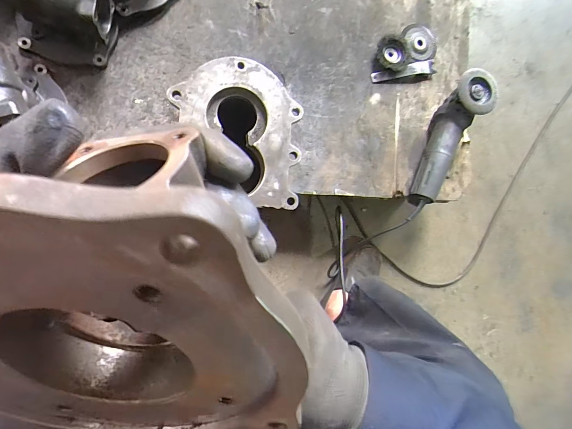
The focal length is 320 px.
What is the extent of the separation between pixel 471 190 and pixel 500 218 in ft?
0.422

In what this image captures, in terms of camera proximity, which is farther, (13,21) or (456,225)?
(456,225)

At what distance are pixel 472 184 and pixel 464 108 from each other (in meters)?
0.424

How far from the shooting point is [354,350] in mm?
264

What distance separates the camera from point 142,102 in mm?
604

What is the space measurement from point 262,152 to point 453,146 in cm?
45.1

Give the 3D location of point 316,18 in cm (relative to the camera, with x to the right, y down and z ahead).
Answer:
(6.8, -43.8, 70.6)

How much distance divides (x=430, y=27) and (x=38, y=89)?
86.6 centimetres

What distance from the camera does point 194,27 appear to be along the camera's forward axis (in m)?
0.635

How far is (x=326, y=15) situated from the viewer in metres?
0.712

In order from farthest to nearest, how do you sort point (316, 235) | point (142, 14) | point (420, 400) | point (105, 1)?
point (316, 235)
point (142, 14)
point (105, 1)
point (420, 400)

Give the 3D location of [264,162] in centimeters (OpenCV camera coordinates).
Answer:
(-3.3, -8.1, 49.1)

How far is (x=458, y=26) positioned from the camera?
80.9 cm

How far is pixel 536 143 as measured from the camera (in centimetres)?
112.5

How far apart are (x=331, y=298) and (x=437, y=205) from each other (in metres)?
0.469

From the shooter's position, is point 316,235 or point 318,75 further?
point 316,235

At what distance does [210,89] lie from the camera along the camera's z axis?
1.576 feet

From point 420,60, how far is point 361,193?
0.360m

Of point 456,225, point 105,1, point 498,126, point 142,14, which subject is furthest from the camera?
point 498,126

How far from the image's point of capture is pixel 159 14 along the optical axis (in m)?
0.619

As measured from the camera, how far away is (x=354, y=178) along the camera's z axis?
0.698 m

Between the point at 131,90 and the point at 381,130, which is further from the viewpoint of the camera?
the point at 381,130

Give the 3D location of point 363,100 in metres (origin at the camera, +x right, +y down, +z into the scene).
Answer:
(0.176, -0.259, 0.720)
